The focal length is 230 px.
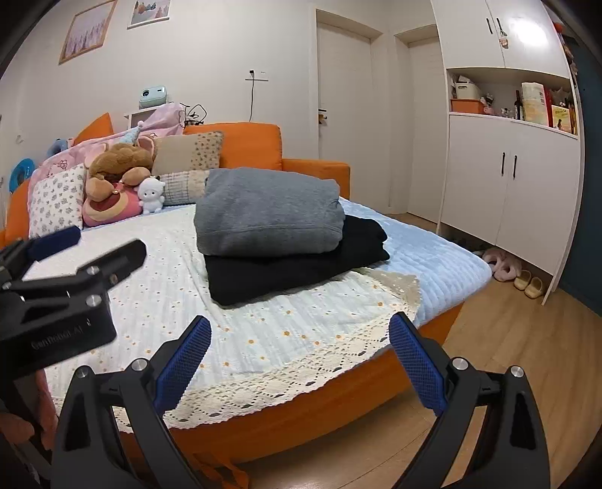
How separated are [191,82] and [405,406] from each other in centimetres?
193.1

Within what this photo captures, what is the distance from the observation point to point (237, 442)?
20.8 centimetres

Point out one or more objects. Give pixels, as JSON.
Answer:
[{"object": "wooden floor", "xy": [527, 357]}]

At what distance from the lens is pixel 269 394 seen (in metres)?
0.180

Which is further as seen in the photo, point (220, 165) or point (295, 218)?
point (220, 165)

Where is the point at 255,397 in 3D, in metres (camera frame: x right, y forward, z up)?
(-0.041, 0.176, -0.135)

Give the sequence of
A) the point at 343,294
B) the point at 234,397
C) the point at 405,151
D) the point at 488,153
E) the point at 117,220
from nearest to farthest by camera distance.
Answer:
the point at 234,397
the point at 343,294
the point at 117,220
the point at 488,153
the point at 405,151

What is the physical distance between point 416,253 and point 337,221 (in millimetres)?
179

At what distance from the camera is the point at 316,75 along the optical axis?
1.433m

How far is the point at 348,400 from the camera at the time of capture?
0.937ft

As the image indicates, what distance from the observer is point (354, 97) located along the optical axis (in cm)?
179.7

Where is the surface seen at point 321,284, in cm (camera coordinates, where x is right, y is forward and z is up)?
(2.9, 31.9, -4.8)

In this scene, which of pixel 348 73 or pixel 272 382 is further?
pixel 348 73

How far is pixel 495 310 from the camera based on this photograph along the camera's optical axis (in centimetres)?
84.2

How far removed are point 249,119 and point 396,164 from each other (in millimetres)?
1478

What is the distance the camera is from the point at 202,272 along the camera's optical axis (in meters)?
0.350

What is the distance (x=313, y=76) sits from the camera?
143.0 cm

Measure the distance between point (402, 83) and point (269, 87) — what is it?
4.501ft
